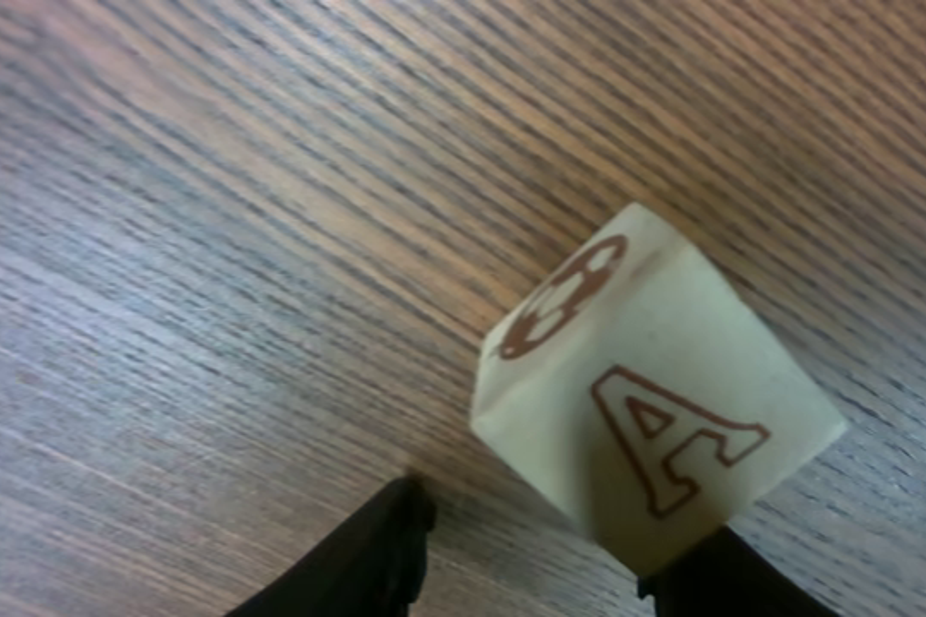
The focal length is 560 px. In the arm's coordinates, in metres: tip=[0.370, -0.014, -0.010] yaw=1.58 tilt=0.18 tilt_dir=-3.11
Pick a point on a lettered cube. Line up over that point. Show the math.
Lettered cube: pixel (649, 408)
Going straight down, the gripper lands at: (533, 497)
Gap right in the image ≈ 0.012 m
Gap up in the image ≈ 0.033 m
Image right, in the arm's axes = (cos(yaw), sin(yaw)) = (cos(1.58), sin(1.58)) = (-0.009, 1.000)
Image up, in the arm's axes = (-sin(yaw), cos(yaw)) = (-1.000, -0.009)
Move = gap right × image right + gap up × image up = 0.012 × (-0.009, 1.000) + 0.033 × (-1.000, -0.009) = (-0.033, 0.012) m
Goal = tip + move = (0.370, -0.014) + (-0.033, 0.012) = (0.337, -0.002) m
Length of the move = √((-0.033)² + 0.012²) = 0.035 m
Lined up already (within 0.02 m)? 0.035 ≥ 0.02, so no
